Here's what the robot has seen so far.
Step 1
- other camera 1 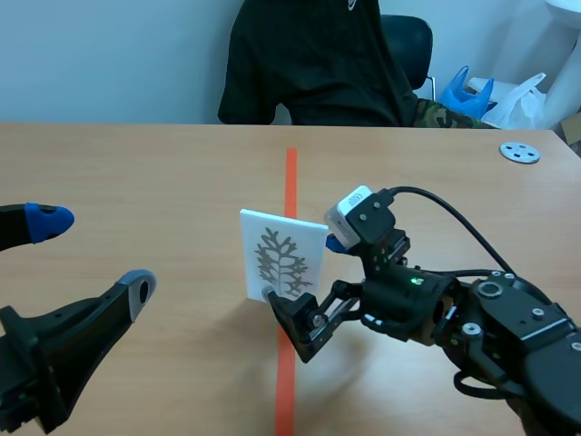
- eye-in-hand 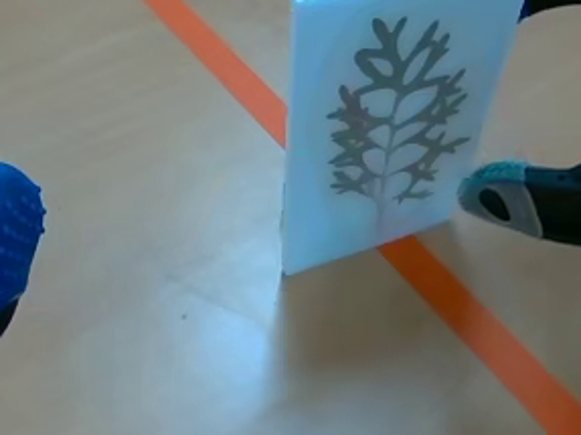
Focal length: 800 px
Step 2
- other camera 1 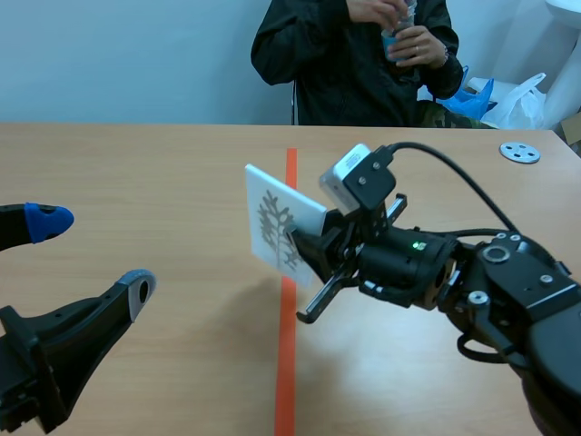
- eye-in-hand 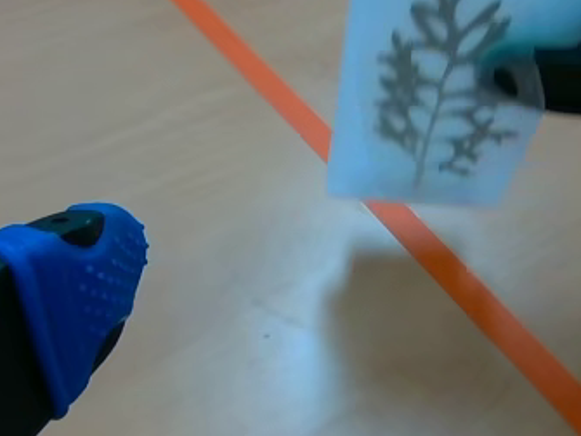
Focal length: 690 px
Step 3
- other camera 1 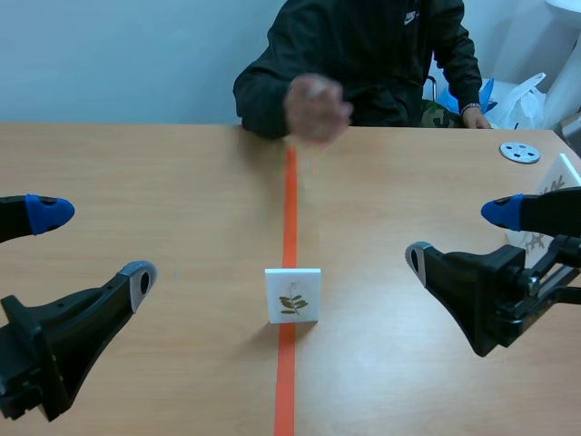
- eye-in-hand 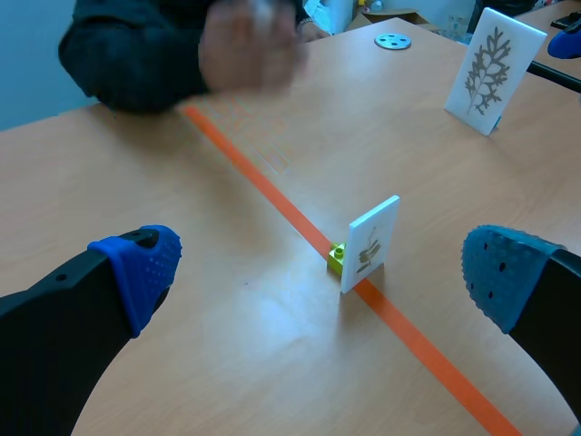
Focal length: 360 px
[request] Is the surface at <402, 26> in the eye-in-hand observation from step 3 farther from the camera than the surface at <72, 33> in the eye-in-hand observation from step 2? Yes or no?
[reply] Yes.
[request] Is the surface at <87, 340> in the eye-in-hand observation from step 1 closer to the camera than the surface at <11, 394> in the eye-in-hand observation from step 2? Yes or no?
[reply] No.
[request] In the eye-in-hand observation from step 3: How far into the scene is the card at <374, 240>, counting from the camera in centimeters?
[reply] 32.2 centimetres.
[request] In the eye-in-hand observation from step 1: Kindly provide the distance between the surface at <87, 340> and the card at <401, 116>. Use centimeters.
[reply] 15.7 centimetres.
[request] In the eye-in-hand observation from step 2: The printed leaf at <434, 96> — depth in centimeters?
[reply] 28.7 centimetres.
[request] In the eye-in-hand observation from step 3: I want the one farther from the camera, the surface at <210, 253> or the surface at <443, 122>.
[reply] The surface at <443, 122>.
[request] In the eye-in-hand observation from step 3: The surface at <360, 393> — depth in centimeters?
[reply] 28.5 centimetres.
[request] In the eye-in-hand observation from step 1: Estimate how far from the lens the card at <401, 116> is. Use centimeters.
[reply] 29.6 centimetres.
